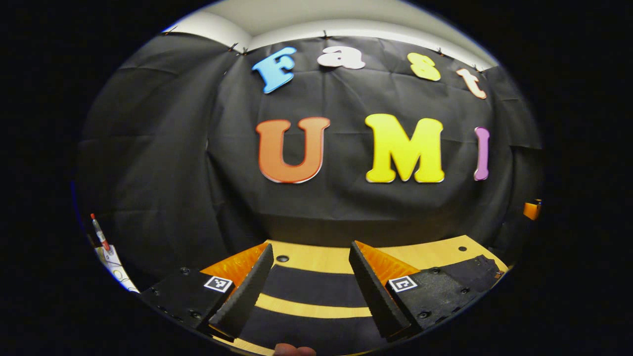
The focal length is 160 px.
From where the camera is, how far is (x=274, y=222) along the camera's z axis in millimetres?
667

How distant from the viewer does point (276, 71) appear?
58.2 centimetres

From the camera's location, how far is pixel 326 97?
570 millimetres

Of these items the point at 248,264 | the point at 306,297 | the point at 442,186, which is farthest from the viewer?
the point at 442,186

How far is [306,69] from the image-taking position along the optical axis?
0.563 meters

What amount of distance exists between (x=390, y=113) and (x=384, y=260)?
0.614 meters

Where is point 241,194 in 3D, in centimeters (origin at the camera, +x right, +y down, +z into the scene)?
(-33.6, 6.2, 65.4)

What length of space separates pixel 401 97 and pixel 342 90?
0.252m

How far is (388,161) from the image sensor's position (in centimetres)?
54.6

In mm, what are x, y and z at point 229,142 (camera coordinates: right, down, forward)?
(-398, -208, 629)

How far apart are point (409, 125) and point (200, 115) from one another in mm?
960

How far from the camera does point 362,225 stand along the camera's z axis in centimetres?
59.8

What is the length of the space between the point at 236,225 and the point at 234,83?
84.5 cm

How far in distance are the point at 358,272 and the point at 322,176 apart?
0.501 meters

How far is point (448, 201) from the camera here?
521mm

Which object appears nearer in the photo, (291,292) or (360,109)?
(291,292)

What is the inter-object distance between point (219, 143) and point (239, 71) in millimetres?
485

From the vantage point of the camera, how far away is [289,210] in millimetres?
632

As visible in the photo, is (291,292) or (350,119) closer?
(291,292)

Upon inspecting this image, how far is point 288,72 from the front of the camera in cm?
57.9

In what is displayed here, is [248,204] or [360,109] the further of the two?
[248,204]

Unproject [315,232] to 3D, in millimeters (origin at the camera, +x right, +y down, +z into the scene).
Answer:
(0, 244, 646)

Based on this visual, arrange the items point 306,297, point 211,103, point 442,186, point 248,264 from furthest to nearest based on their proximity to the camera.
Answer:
point 211,103 → point 442,186 → point 306,297 → point 248,264
